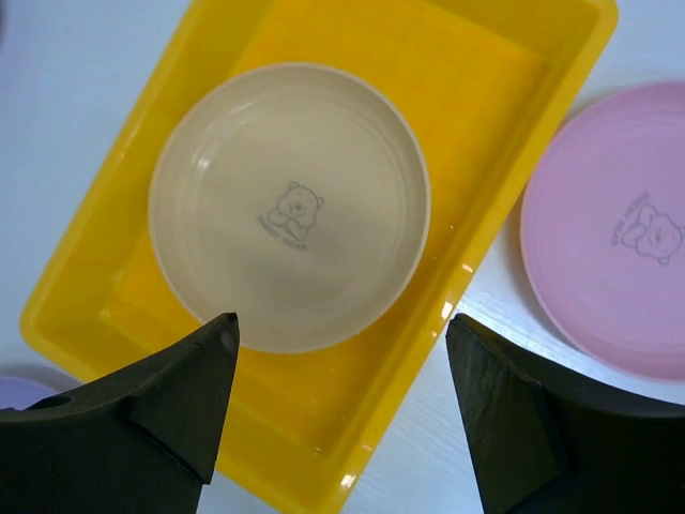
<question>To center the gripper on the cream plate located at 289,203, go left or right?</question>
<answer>left</answer>
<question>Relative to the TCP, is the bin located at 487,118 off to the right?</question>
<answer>yes</answer>
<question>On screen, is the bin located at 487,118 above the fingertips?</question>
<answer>yes</answer>
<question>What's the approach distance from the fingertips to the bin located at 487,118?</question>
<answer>7.8 inches</answer>
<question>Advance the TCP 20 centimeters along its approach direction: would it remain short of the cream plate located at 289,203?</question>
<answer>no</answer>
